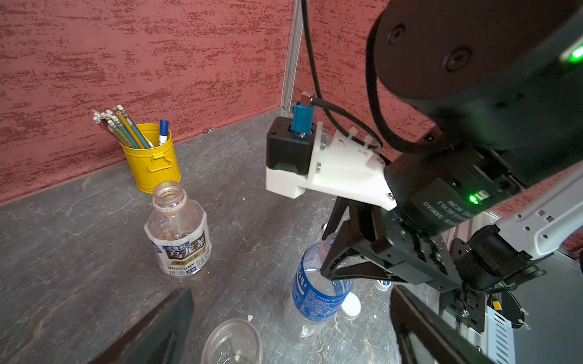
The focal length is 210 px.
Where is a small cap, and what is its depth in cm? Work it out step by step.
Position in the image: (351, 305)
Edge pixels: (345, 317), (357, 297)
Size in pixels = √((357 − 345)² + (317 − 297)²) = 23 px
True size ≈ 3.9 cm
Distance from the camera = focal length × true size ÷ size in pixels = 210 × 3.9 ÷ 23 = 35.6 cm
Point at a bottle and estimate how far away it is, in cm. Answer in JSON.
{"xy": [177, 229], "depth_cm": 21.6}
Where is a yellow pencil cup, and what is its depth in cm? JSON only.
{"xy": [152, 163], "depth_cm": 41.2}
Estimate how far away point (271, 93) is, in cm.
86.1
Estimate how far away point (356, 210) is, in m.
0.161
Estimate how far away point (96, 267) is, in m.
0.339
